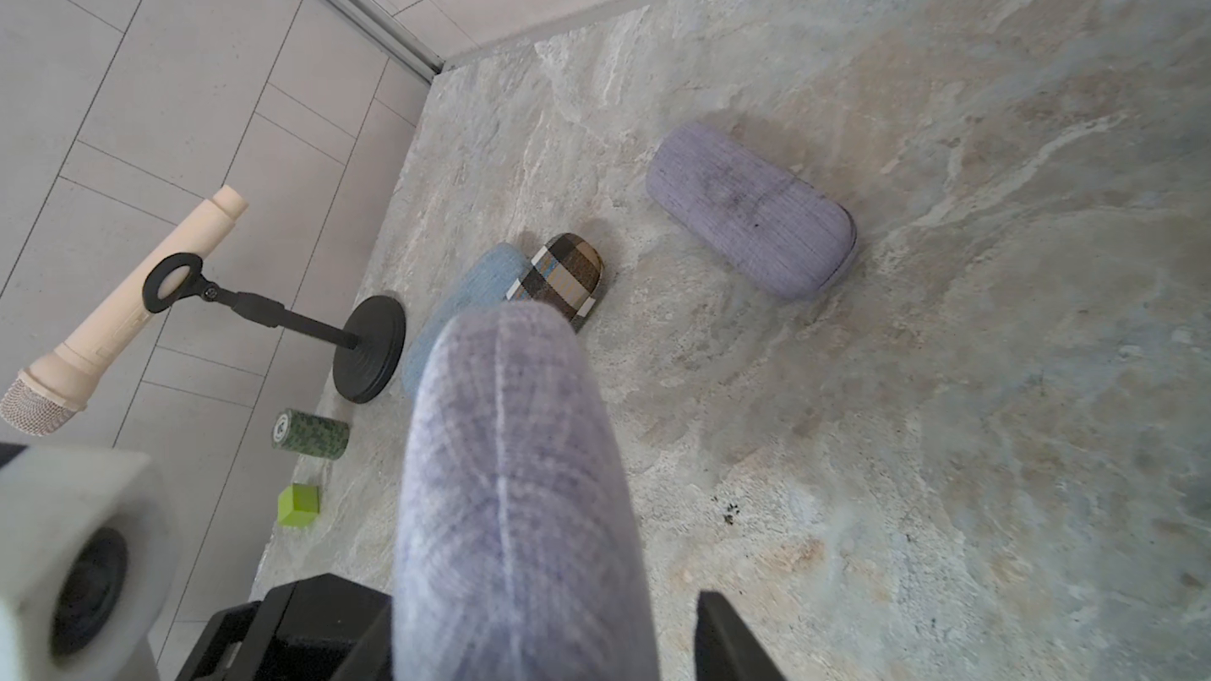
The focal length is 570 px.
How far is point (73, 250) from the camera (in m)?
0.58
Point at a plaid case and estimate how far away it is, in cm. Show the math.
Location: (560, 279)
Edge pixels: (530, 262), (595, 294)
Size in the image = √((595 − 530)² + (294 − 262)²) = 72 px
Real size ≈ 6.0 cm
Depth = focal length × real size ÷ size in the image = 570 × 6.0 ÷ 72 = 47.5 cm
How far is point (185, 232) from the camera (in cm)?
49.9
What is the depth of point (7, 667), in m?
0.08
